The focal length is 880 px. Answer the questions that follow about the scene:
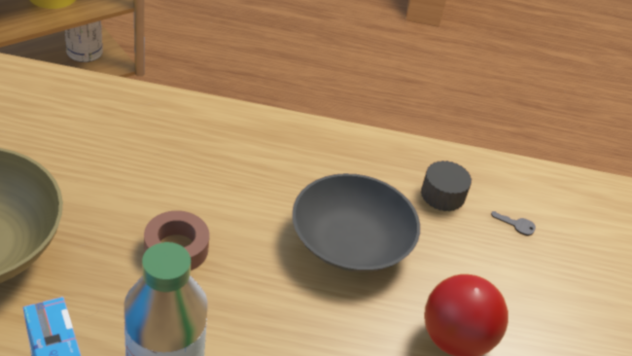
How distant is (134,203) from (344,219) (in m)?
0.189

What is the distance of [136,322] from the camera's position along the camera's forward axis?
1.857 ft

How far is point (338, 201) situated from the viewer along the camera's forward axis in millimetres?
806

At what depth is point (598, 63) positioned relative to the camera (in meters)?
2.120

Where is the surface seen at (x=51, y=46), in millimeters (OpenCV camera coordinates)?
(-566, -281, 1882)

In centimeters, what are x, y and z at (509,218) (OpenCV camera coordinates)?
(18.2, 3.8, 82.9)

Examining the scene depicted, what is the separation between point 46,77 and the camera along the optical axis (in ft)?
2.928

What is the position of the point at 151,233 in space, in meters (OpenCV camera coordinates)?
(-0.138, 0.047, 0.738)

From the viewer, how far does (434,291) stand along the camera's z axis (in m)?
0.696

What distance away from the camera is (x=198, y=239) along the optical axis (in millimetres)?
740

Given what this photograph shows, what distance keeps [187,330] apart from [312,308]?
178mm

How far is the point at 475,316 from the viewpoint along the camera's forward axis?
2.190 ft

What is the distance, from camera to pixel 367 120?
185.8 cm

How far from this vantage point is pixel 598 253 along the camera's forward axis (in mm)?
815
